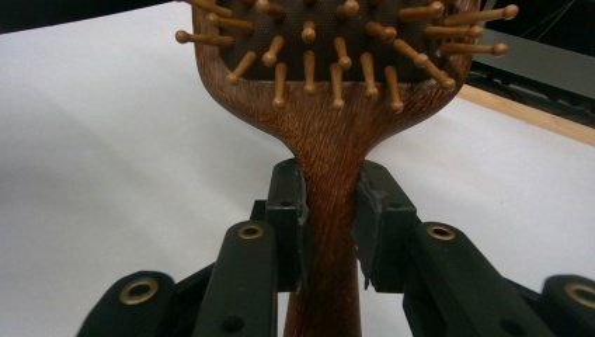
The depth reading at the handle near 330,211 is 0.08m.
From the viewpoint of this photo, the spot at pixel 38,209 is 0.21m away.
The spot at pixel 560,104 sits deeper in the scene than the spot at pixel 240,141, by 1.38m.
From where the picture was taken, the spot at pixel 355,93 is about 0.08m away.
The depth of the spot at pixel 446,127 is 0.33m.
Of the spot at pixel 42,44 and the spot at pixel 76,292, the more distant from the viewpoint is the spot at pixel 42,44.
